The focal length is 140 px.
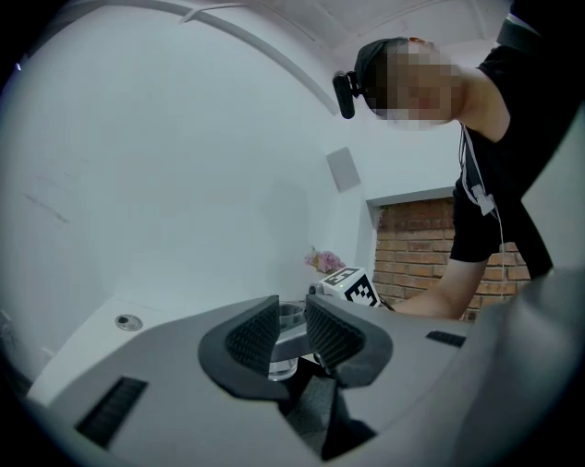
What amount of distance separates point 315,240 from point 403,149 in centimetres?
71.7

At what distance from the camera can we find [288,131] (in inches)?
23.16

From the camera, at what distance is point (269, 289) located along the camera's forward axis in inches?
19.77

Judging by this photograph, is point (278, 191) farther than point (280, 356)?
Yes

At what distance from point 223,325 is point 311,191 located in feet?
2.173

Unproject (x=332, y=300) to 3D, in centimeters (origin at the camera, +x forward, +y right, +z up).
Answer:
(9.8, 3.0, -5.1)

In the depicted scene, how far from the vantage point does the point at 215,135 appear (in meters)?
0.389

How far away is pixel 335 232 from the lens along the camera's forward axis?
2.387 feet

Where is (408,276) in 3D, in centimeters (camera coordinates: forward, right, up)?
(54.9, 56.2, -21.1)

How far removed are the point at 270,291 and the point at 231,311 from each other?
457 millimetres

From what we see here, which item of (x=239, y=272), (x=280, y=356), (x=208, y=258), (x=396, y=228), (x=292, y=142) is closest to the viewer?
(x=280, y=356)

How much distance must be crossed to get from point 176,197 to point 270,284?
427 mm

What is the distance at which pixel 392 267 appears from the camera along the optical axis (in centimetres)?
62.5

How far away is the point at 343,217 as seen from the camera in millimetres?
718

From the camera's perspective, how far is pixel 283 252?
0.547 meters

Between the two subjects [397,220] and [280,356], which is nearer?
[280,356]

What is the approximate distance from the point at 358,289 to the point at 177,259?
0.442 m

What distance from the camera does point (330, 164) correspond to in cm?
75.0

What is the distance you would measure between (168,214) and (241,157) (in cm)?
30.8

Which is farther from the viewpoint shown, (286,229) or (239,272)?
(286,229)

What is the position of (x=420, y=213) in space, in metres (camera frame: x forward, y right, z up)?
(0.578, 0.671, 0.104)

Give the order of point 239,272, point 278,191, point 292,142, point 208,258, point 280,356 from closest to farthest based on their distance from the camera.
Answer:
1. point 280,356
2. point 208,258
3. point 239,272
4. point 278,191
5. point 292,142

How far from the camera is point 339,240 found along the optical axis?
0.691m
